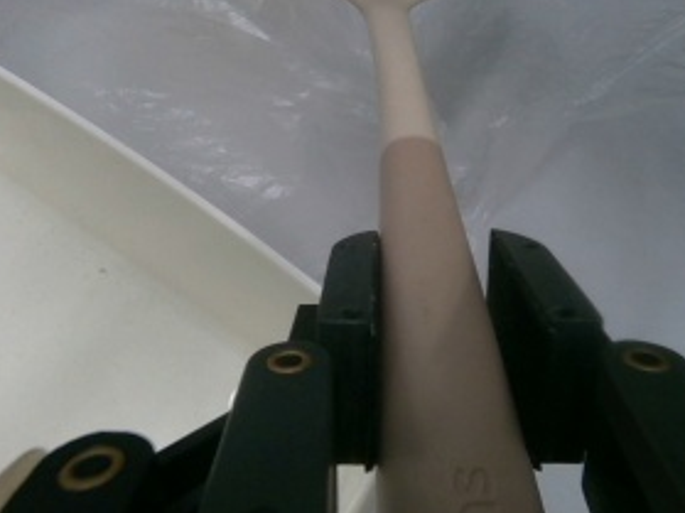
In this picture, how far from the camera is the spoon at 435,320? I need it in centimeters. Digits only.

8.5

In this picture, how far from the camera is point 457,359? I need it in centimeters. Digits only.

7.8

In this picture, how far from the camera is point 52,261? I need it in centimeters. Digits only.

24.6

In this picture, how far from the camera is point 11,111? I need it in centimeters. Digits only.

18.9

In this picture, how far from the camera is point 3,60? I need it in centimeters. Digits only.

29.4

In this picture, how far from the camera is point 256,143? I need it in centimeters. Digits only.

28.0

